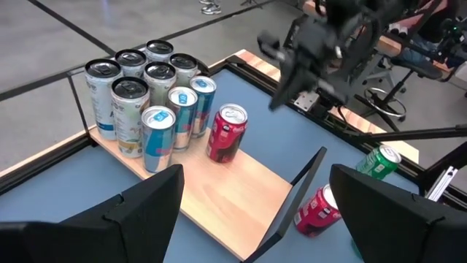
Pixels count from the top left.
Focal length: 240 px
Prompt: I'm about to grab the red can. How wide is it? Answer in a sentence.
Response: Measured across, the red can comes to 0.062 m.

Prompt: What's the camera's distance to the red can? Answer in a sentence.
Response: Along the camera's viewing axis, the red can is 0.448 m out.

